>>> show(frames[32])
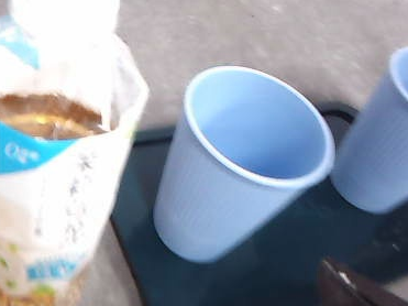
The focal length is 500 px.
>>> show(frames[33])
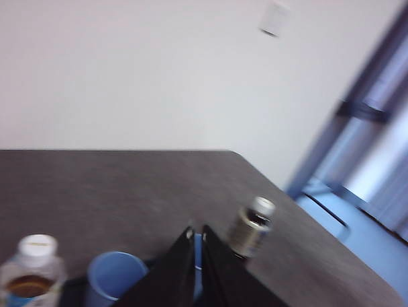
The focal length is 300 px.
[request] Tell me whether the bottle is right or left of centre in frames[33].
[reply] Left.
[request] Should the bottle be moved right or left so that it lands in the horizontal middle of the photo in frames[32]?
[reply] Right.
